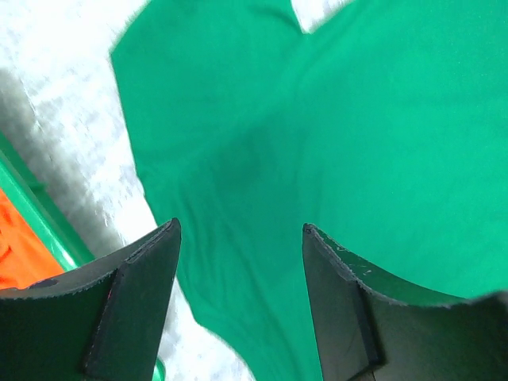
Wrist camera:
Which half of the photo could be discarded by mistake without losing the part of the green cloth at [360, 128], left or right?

left

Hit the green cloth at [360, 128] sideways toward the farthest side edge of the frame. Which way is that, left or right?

left

